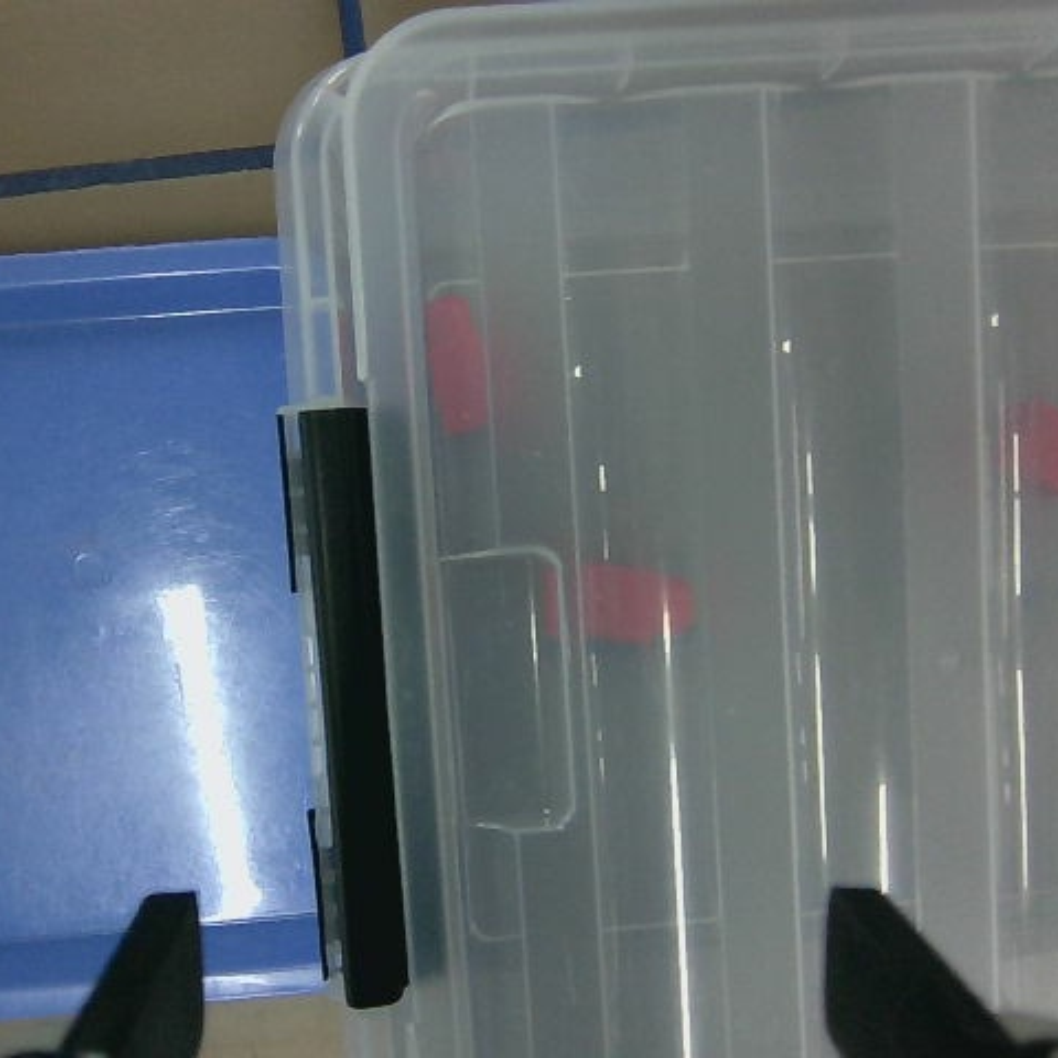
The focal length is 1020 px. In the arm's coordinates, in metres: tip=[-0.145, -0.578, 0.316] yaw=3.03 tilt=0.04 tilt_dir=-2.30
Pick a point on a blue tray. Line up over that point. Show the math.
Blue tray: pixel (34, 640)
Spot straight below the gripper: (449, 610)
Error right in the picture ~ -0.191 m
Error up in the picture ~ -0.011 m
Picture right, in the arm's axes = (cos(yaw), sin(yaw)) = (cos(3.03), sin(3.03)) = (-0.994, 0.111)
Picture up, in the arm's axes = (-sin(yaw), cos(yaw)) = (-0.111, -0.994)
Move = error right * picture right + error up * picture up = -0.191 * (-0.994, 0.111) + (-0.011) * (-0.111, -0.994) = (0.191, -0.010) m
Target = tip + move = (-0.145, -0.578) + (0.191, -0.010) = (0.046, -0.588) m
Length of the move = sqrt(0.191**2 + (-0.010)**2) = 0.191 m
Lined up to begin with (within 0.02 m)? 0.191 >= 0.02, so no
